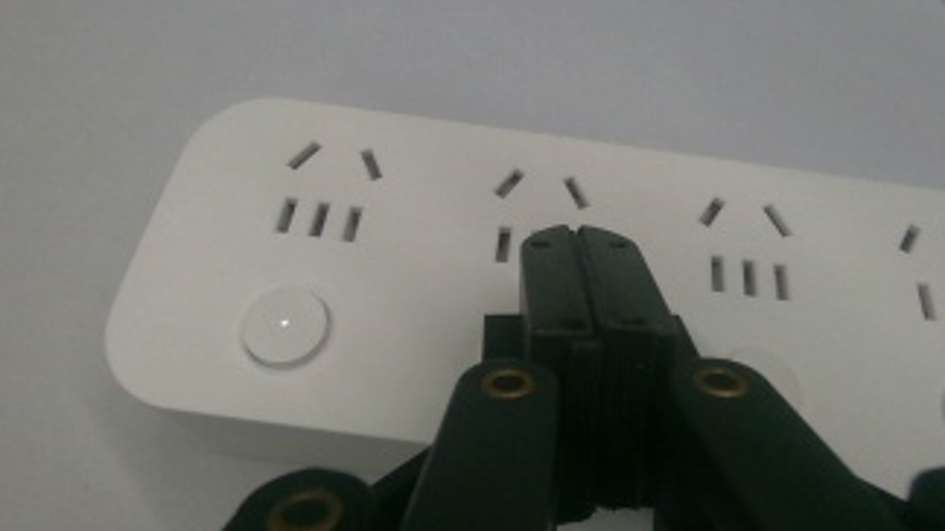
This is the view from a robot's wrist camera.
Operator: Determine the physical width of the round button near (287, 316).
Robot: Probably around 0.6 inches.
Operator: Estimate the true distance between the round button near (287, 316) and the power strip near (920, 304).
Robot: Estimated: 4.8 inches.
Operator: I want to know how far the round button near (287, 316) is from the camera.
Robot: 4.4 inches or so.
